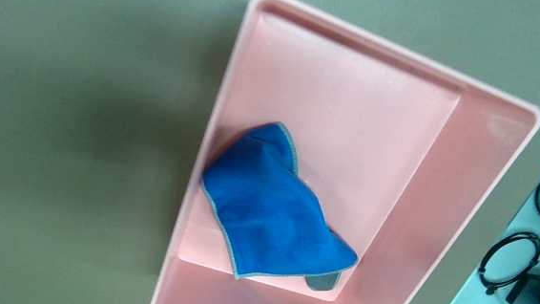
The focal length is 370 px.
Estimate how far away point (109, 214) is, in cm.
43.0
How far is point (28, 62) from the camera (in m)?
0.351
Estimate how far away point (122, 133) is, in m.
0.385
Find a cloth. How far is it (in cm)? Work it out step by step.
Location: (272, 210)
Endpoints: (229, 147), (301, 275)
Size in pixels = √((301 - 229)² + (275 - 147)²) = 147 px
True size ≈ 17.2 cm
Distance from the camera = focal length × true size / size in pixels = 370 × 17.2 / 147 = 43.3 cm
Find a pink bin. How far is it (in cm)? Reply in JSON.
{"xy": [354, 104], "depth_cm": 37.4}
